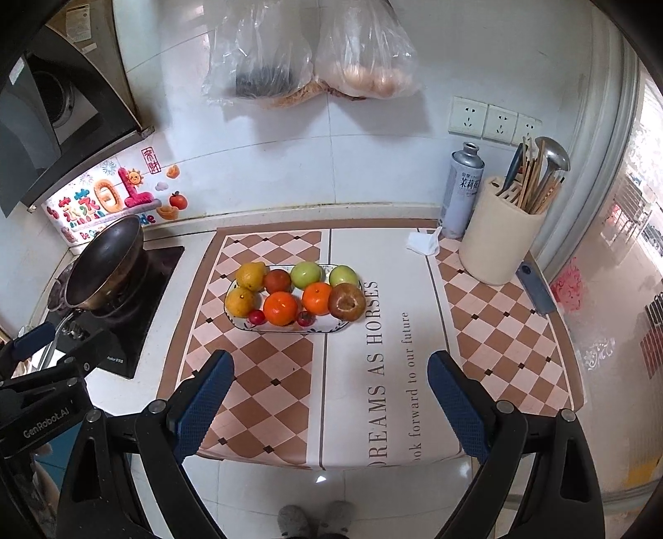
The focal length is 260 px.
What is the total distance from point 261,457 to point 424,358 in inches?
13.02

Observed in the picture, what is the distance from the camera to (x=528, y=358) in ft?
1.28

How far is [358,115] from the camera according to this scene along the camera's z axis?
0.46m

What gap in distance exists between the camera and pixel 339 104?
1.440ft

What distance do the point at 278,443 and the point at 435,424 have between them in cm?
25.9

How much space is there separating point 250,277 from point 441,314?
0.39m

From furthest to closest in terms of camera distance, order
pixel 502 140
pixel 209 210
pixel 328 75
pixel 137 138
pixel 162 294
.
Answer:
pixel 209 210 > pixel 162 294 > pixel 502 140 > pixel 137 138 > pixel 328 75

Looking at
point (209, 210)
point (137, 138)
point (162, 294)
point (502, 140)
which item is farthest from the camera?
point (209, 210)

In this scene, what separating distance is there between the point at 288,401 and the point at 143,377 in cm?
33.9

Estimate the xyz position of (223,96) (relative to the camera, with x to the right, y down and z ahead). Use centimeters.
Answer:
(-17.3, -30.0, 30.8)

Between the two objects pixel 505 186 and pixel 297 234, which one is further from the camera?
pixel 297 234

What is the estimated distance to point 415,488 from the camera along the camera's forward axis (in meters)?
0.81

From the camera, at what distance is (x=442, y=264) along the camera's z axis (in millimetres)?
560

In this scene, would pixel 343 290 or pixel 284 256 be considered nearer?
pixel 343 290

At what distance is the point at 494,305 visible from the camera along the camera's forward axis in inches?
18.79

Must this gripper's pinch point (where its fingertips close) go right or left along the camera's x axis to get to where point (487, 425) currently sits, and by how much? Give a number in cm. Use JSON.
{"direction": "right", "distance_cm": 5.1}

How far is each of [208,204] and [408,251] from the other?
1.812 ft

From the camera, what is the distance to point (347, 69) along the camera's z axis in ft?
1.01

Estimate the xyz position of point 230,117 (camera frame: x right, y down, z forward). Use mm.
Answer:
(-220, -363, 450)

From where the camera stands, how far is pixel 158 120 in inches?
16.65

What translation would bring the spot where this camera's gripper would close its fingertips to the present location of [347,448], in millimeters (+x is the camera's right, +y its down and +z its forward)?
(26, 226, 212)

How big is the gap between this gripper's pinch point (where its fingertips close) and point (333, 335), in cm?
34.8

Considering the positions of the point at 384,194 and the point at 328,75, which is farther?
the point at 384,194

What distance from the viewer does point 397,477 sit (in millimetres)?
861

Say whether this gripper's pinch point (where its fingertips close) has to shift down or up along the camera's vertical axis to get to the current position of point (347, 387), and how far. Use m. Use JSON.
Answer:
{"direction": "down", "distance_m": 0.141}

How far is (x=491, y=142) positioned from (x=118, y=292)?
96.1cm

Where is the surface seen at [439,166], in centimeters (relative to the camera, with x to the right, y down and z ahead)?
(26.8, -28.2, 54.2)
